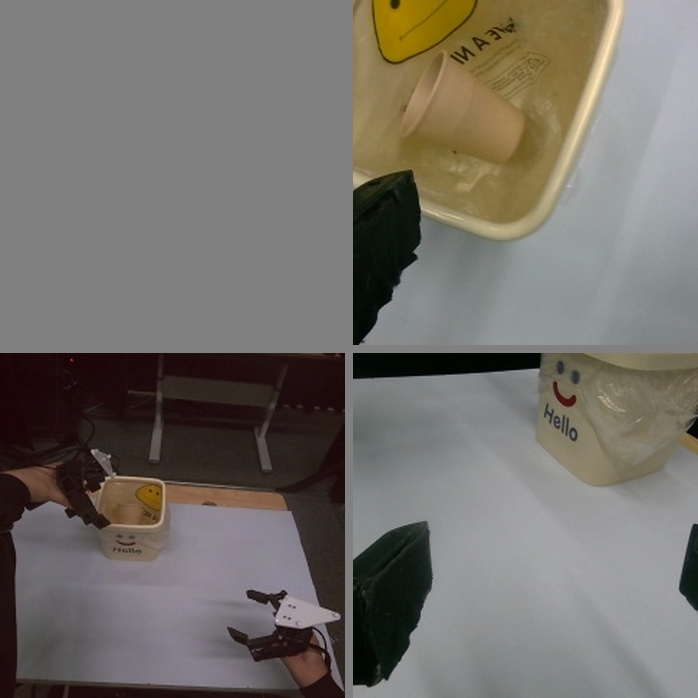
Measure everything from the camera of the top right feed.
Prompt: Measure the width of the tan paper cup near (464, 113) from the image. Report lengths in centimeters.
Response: 5.6 cm

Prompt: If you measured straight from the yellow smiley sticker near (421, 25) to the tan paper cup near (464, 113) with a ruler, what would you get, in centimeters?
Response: 7.7 cm

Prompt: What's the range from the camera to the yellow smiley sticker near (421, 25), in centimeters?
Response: 23.2 cm

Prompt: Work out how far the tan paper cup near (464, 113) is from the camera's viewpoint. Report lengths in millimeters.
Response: 223 mm

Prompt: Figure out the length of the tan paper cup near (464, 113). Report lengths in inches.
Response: 3.7 in

